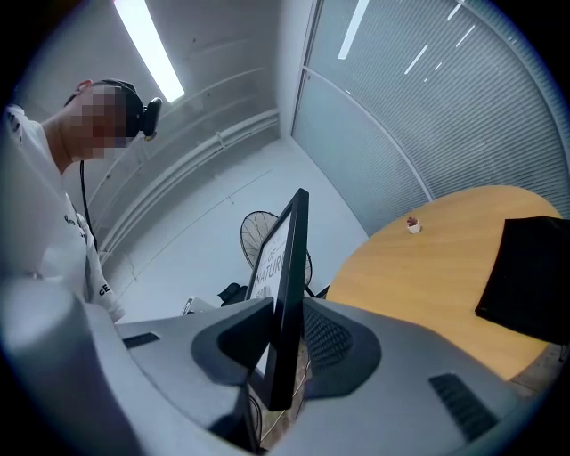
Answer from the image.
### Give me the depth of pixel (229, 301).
64.5 inches

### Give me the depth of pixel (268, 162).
84.9 inches

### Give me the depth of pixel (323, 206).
78.9 inches

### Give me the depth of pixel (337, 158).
58.8 inches

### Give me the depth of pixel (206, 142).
60.0 inches

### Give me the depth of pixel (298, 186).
82.3 inches

